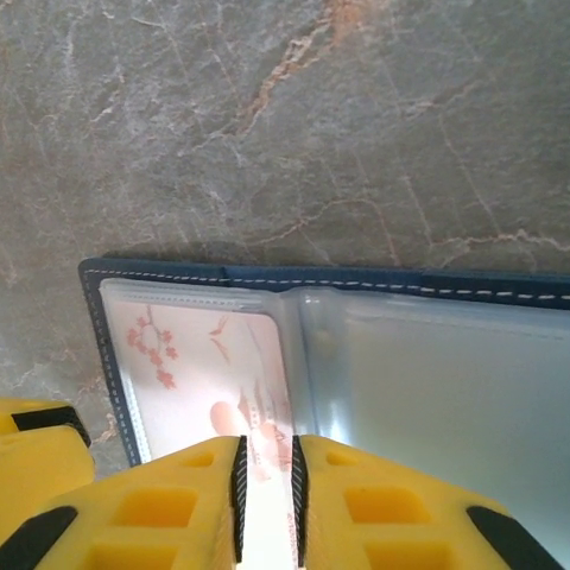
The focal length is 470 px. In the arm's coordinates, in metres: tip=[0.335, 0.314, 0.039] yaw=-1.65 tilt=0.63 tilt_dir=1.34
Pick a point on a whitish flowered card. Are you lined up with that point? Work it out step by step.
Whitish flowered card: at (201, 368)
Spot straight below the gripper: (293, 433)
Gap right in the image ≈ -0.028 m
Gap up in the image ≈ 0.007 m
Image right, in the arm's axes = (cos(yaw), sin(yaw)) = (cos(-1.65), sin(-1.65)) = (-0.079, -0.997)
Image up, in the arm's axes = (-sin(yaw), cos(yaw)) = (0.997, -0.079)
Move = gap right · image right + gap up · image up = -0.028 · (-0.079, -0.997) + 0.007 · (0.997, -0.079) = (0.009, 0.027) m
New position = tip + move = (0.335, 0.314) + (0.009, 0.027) = (0.344, 0.341) m
Length of the move = √(0.009² + 0.027²) = 0.028 m
Lined up (within 0.02 m)? 0.028 ≥ 0.02, so no
